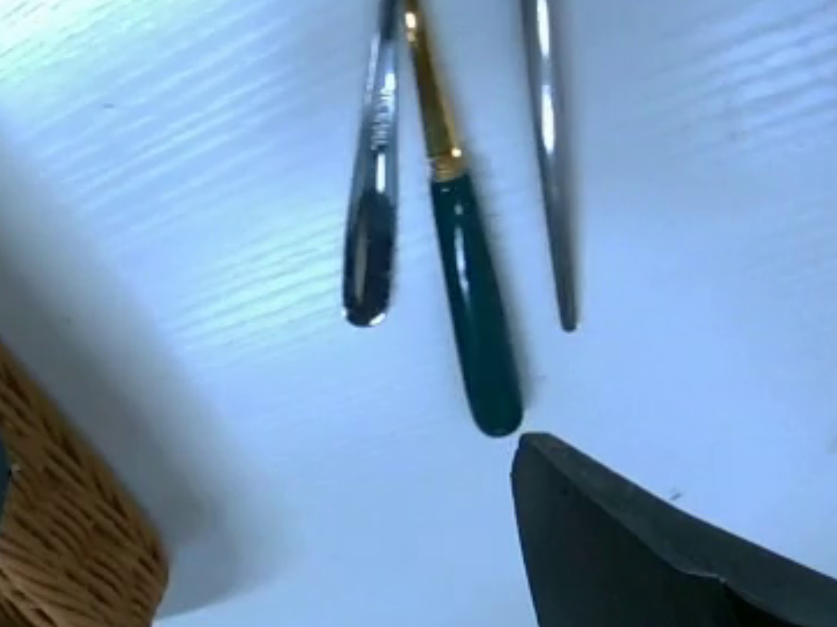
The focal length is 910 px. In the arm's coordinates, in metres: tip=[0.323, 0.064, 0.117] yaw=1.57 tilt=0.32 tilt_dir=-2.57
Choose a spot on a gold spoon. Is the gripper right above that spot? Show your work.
Gold spoon: at (466, 286)
Where the gripper would land: (342, 183)
Offset right in the image ~ 0.034 m
Offset up in the image ~ -0.023 m
Image right, in the arm's axes = (cos(yaw), sin(yaw)) = (cos(1.57), sin(1.57)) = (0.001, 1.000)
Image up, in the arm's axes = (-sin(yaw), cos(yaw)) = (-1.000, 0.001)
Move = offset right * image right + offset up * image up = 0.034 * (0.001, 1.000) + (-0.023) * (-1.000, 0.001) = (0.023, 0.034) m
Goal = tip + move = (0.323, 0.064) + (0.023, 0.034) = (0.346, 0.098) m
Distance to move = sqrt(0.023**2 + 0.034**2) = 0.041 m
Lined up (within 0.02 m)? 0.041 >= 0.02, so no
